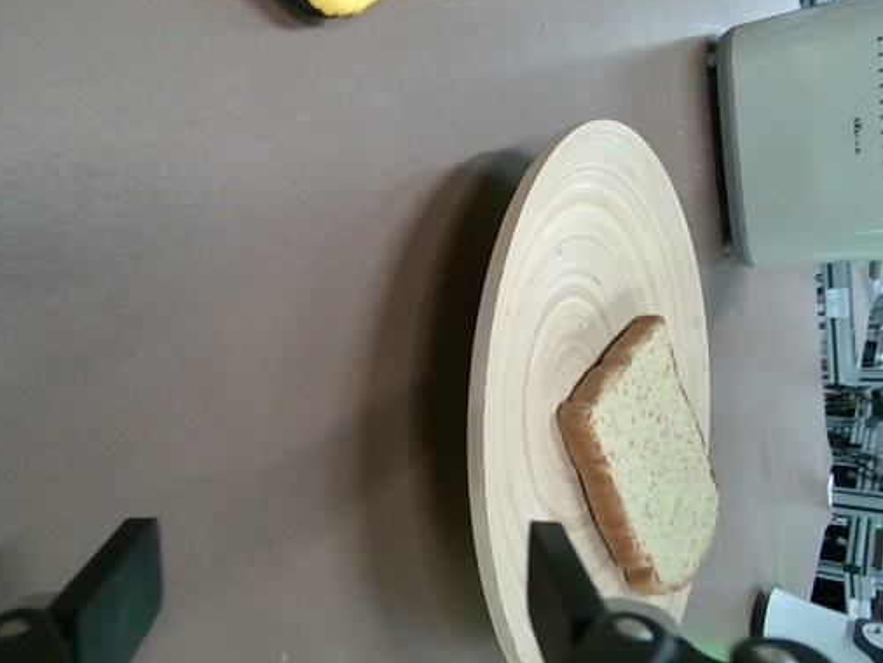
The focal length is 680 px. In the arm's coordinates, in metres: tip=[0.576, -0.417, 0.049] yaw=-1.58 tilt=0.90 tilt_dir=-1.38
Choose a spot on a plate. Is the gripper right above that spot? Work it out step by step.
Plate: pixel (595, 250)
Spot straight below the gripper: (205, 530)
Offset right in the picture ≈ 0.249 m
Offset up in the picture ≈ 0.108 m
Picture right, in the arm's axes = (cos(yaw), sin(yaw)) = (cos(-1.58), sin(-1.58)) = (-0.009, -1.000)
Picture up, in the arm's axes = (-sin(yaw), cos(yaw)) = (1.000, -0.009)
Move = offset right · picture right + offset up · picture up = 0.249 · (-0.009, -1.000) + 0.108 · (1.000, -0.009) = (0.106, -0.250) m
Target = tip + move = (0.576, -0.417) + (0.106, -0.250) = (0.682, -0.667) m
Distance to move = √(0.106² + (-0.250)²) = 0.272 m
Lined up (within 0.02 m)? 0.272 ≥ 0.02, so no
